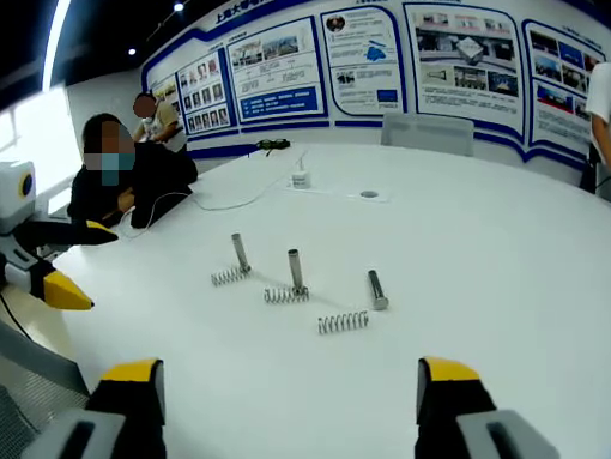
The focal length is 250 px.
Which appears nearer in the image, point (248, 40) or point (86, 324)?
point (86, 324)

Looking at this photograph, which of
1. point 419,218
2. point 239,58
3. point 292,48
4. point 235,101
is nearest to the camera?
point 419,218

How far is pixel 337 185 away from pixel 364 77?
1.837 meters

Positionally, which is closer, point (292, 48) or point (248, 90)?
point (292, 48)

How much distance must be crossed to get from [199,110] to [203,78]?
51.2cm

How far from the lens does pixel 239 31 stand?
2.186 metres

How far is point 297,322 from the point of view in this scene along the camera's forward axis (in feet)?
0.839

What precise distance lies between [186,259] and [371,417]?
364 mm

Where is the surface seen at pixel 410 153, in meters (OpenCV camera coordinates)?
(0.406, -0.294, 0.885)

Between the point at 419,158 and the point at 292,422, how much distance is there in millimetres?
887

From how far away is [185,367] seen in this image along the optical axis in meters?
0.207

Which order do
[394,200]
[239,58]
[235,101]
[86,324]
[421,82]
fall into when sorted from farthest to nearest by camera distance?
[235,101] → [239,58] → [421,82] → [394,200] → [86,324]

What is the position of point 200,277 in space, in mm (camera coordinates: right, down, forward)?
(-154, 69, 342)

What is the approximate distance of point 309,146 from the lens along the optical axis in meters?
1.144

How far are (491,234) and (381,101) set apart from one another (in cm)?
198.0

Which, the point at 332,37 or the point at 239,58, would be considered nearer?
the point at 332,37

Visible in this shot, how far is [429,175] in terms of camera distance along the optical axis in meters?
0.647

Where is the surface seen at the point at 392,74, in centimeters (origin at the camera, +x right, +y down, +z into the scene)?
(74.9, -131.8, 176.0)

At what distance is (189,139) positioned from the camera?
11.703 feet

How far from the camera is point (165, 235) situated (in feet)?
1.596

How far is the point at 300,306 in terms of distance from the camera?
27.8cm

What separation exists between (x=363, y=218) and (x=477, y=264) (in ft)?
0.718

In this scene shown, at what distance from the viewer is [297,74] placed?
7.223 ft
